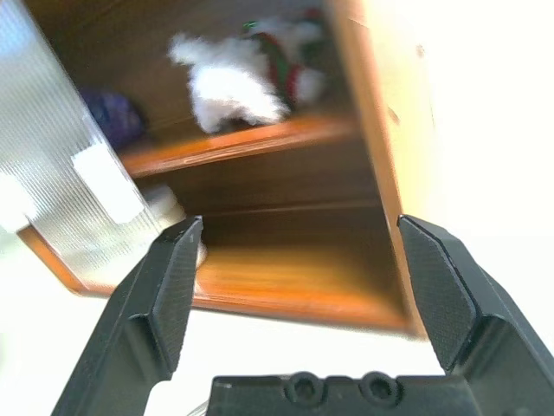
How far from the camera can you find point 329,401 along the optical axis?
0.061 meters

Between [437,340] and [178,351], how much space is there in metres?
0.065

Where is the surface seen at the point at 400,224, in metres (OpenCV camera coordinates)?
(0.043, 0.005, 0.113)

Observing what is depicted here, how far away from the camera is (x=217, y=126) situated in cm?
33.2

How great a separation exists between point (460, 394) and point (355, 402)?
0.063ft

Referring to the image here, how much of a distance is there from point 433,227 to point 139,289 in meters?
0.080

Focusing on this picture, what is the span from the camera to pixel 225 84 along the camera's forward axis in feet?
1.020

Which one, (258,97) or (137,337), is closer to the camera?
(137,337)

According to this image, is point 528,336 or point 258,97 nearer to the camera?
point 528,336

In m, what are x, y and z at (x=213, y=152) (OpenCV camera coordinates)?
(-0.051, -0.048, 0.297)

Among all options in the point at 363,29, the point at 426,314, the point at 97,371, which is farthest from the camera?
the point at 363,29

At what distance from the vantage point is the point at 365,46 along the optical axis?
0.555ft

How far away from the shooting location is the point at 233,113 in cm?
31.7

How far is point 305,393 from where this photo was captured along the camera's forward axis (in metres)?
0.064

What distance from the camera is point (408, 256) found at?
10.7 cm

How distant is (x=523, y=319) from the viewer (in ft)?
0.224

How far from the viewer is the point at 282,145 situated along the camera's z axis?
25.3 centimetres

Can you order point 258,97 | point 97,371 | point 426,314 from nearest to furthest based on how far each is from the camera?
point 97,371 < point 426,314 < point 258,97

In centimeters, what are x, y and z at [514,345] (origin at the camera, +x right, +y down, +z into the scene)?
(4.7, 2.7, 6.6)
